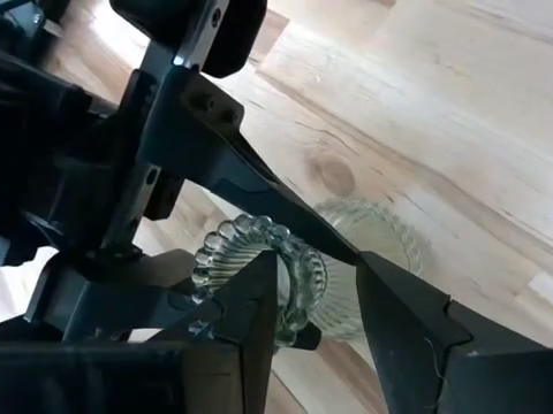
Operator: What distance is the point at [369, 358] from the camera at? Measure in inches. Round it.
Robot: Looks like 8 inches.
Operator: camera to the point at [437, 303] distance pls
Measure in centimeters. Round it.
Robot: Maybe 7 centimeters.
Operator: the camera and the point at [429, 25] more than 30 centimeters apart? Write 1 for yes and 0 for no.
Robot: 0
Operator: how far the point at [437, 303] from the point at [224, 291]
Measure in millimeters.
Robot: ~43 millimeters
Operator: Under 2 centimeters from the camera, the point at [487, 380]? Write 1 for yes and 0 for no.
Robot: 0
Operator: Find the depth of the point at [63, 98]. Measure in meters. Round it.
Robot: Looks like 0.13 meters.
